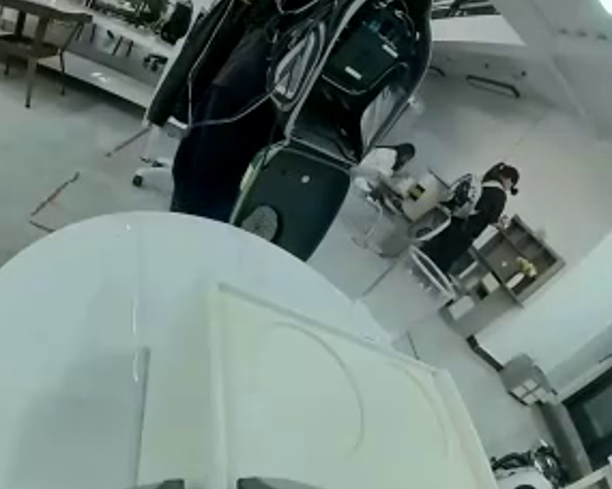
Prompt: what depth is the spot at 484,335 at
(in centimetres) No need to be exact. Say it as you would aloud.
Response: Three hundred eighty-two centimetres

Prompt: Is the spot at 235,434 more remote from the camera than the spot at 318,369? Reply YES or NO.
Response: NO

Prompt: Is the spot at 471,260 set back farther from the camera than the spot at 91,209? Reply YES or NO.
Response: YES

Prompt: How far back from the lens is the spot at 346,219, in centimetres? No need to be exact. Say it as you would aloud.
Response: Three hundred eighty-one centimetres

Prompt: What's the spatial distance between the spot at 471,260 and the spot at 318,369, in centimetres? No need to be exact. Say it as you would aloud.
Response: Four hundred thirty-three centimetres

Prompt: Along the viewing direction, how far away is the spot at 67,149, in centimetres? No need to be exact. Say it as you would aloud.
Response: One hundred fifty-six centimetres

